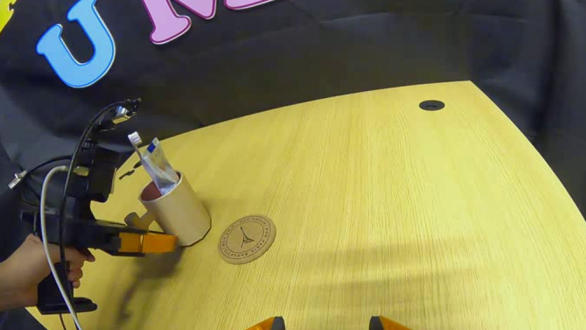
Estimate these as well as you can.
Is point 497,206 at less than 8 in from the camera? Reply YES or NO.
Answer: NO
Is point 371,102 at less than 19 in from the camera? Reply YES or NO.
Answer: NO
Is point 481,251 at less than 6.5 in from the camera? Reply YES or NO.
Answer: NO
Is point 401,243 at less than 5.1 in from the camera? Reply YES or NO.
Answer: NO
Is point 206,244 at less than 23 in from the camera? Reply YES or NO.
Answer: YES
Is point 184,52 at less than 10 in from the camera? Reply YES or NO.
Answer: NO
